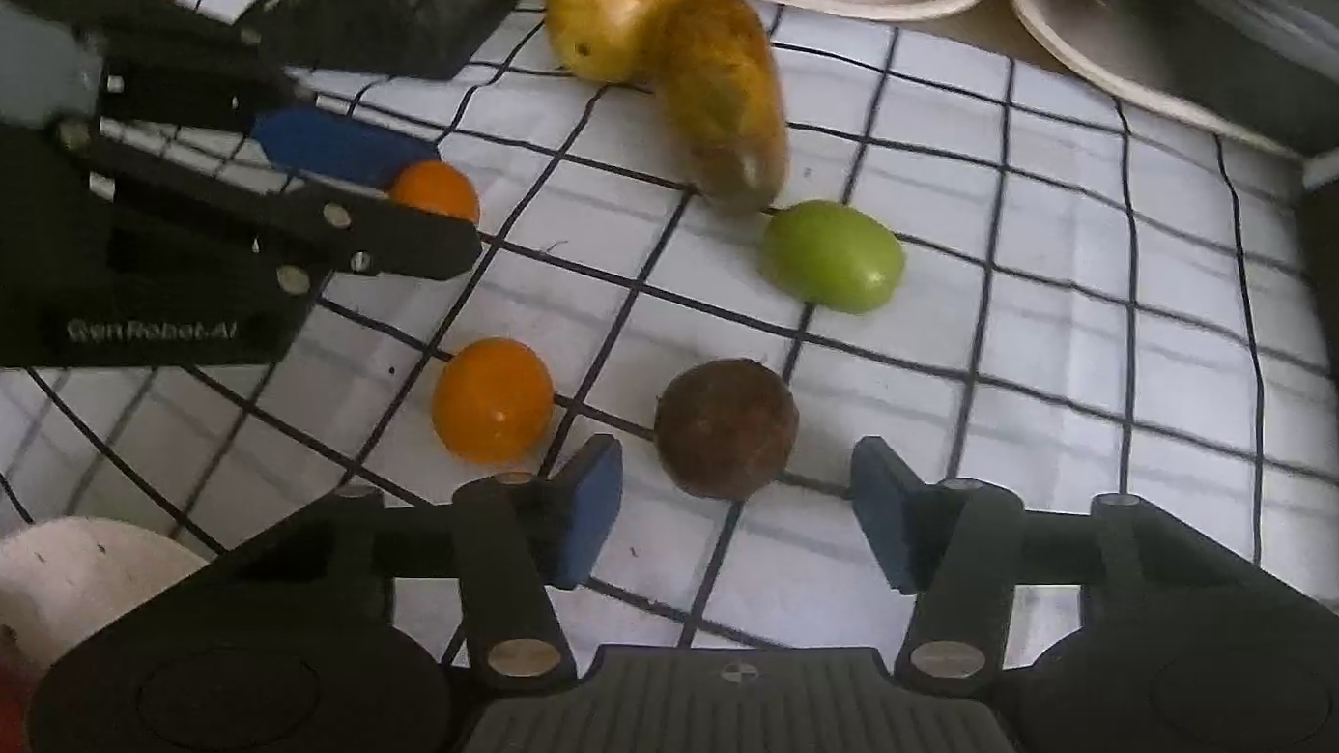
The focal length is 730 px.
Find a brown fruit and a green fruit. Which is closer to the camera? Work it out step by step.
Brown fruit: pixel (727, 417), depth ≈ 15.3 cm
Green fruit: pixel (824, 251), depth ≈ 18.3 cm
Depths: 15.3 < 18.3
Closer: brown fruit
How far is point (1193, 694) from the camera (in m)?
0.043
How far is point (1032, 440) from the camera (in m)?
0.169
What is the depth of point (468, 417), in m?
0.154
